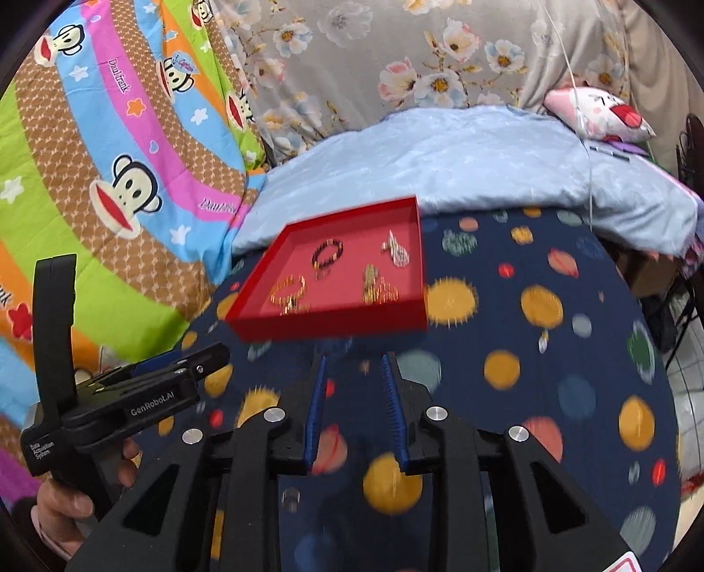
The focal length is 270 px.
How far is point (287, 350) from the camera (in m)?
0.310
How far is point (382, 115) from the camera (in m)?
0.988
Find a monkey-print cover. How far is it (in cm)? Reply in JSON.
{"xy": [167, 203], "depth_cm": 53.8}
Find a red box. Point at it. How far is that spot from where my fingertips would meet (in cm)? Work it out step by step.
Where the fingertips would meet: at (356, 370), depth ≈ 12.9 cm
Red box: at (338, 312), depth ≈ 26.8 cm
Forward = object depth - fingertip depth = 26.8 - 12.9 = 13.9 cm
Right of the fingertips ≈ -1.6 cm
Down from the fingertips ≈ -2.0 cm
Straight-line distance = sqrt(forward^2 + right^2 + down^2) = sqrt(13.9^2 + (-1.6)^2 + (-2.0)^2) = 14.1 cm
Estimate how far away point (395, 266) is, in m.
0.367
